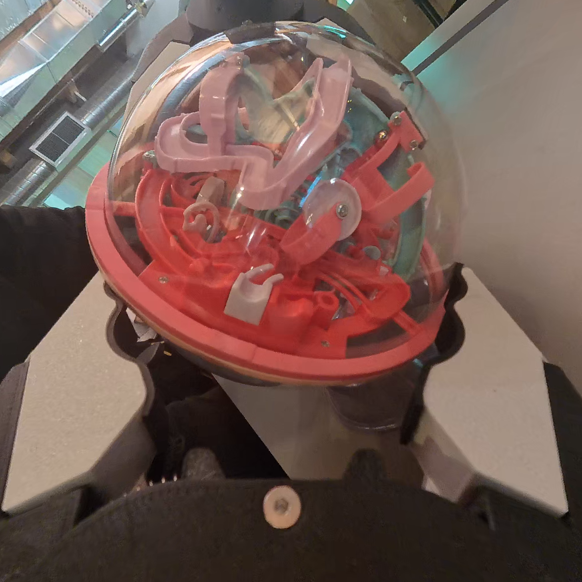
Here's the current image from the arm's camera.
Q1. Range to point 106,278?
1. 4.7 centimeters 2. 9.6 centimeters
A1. 2

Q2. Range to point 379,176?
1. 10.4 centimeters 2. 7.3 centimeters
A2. 1

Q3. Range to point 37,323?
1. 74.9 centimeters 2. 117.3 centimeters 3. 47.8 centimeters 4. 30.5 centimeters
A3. 4

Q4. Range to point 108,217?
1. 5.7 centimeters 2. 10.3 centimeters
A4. 2

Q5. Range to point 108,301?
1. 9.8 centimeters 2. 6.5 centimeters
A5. 1

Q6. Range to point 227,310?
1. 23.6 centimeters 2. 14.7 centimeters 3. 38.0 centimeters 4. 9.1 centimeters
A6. 4

